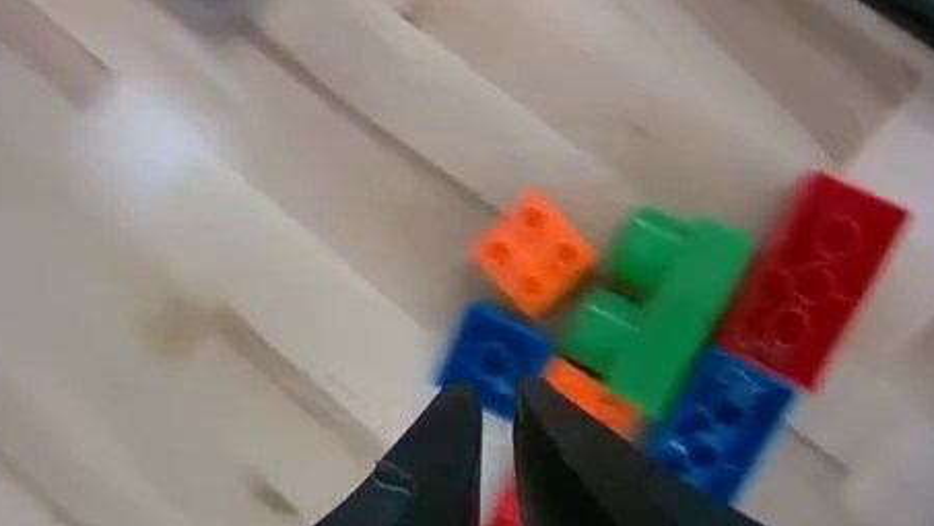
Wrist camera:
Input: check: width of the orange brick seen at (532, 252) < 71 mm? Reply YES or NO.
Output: YES
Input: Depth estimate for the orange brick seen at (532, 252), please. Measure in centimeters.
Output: ~22.8 cm
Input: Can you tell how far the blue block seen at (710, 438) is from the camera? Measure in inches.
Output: ~8.5 in
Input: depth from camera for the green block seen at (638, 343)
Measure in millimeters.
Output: ~211 mm
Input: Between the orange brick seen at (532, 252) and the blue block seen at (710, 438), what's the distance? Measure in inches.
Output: ~3.3 in
